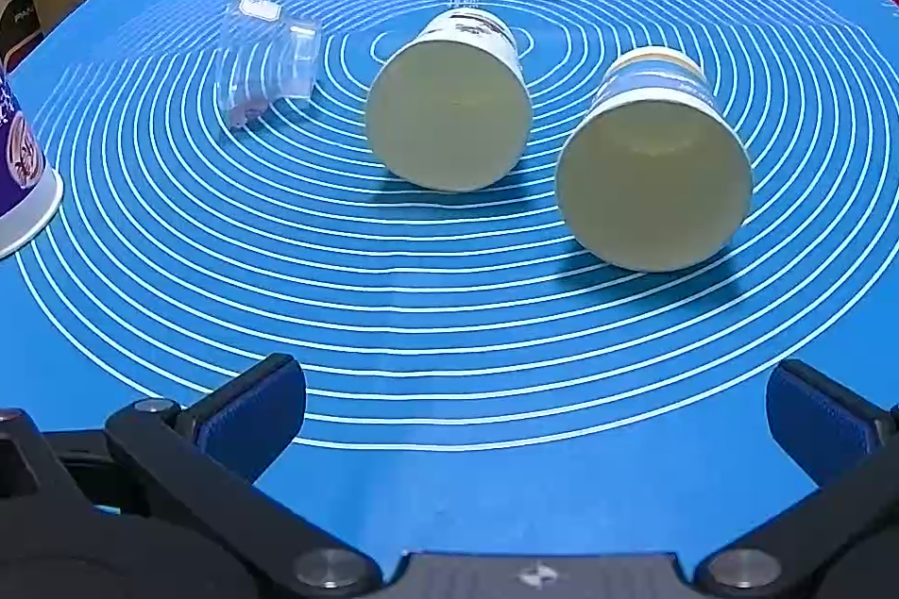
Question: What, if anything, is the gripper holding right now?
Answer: The gripper is holding nothing; its jaws are open and empty.

Question: Find the true width of the white patterned cup at (448, 112). Use millimetres.
Answer: 68 millimetres

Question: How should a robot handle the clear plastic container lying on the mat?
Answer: Grip it gently by its sides, since the thin clear plastic could be crushed or cracked.

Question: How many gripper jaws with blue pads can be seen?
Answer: Two gripper jaws with blue pads can be seen.

Question: Do you think the white patterned cup at (448, 112) or the blue mat at (446, 334) is closer to the camera?
Answer: the blue mat

